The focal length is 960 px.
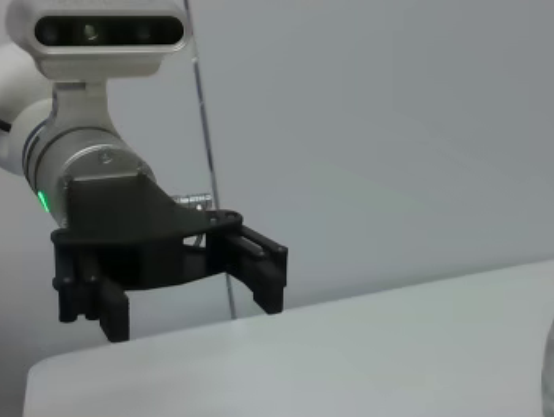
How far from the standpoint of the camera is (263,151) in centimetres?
92.3

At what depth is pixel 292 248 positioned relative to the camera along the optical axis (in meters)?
0.95

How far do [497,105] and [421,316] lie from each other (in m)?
0.23

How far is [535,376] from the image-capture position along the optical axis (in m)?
0.72

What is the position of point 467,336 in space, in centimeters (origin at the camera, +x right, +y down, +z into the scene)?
(16.3, 11.0, 81.6)

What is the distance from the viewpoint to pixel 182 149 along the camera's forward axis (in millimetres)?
913

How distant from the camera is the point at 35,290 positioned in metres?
0.91

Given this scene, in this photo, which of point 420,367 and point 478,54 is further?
point 478,54

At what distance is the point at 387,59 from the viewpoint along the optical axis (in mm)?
922

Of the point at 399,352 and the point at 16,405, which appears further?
the point at 16,405

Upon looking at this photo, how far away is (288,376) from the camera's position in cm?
78.3

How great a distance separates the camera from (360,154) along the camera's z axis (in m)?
0.94

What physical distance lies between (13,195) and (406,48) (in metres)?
0.39

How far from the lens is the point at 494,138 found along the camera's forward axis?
0.96 metres

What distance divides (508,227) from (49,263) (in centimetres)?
45.8

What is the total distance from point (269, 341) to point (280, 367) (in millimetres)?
60

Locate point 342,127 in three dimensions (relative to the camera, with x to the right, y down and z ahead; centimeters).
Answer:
(6.4, -7.9, 93.0)

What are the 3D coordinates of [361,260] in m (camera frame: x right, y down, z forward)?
(0.085, 0.053, 0.964)

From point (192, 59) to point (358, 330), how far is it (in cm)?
29.3

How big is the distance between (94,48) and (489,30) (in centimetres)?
52.7

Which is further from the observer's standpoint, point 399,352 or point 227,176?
point 227,176
